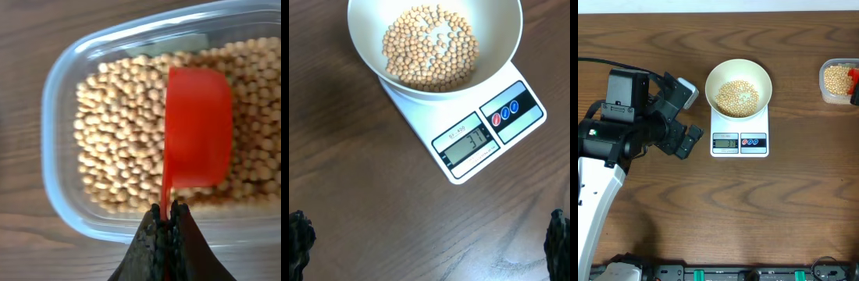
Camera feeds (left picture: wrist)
Along the viewing direction, how far away is the tub @ (61, 87)?

15.5 cm from the camera.

Along the viewing direction, how far away is point (18, 127)?

25.1 cm from the camera.

Along the viewing direction, how far away is point (98, 39)?

14.6 cm from the camera.

Along the viewing direction, how far away is point (4, 50)?

26.8 cm from the camera.

Along the viewing direction, how far away is point (115, 214)?

14.3 cm from the camera.

Along the viewing direction, how far away is point (105, 57)?

15.5 cm from the camera.

distance from camera to point (104, 182)?

It's about 15.2 cm away.

How distant is point (18, 127) from the tub @ (61, 87)?

12.1 cm

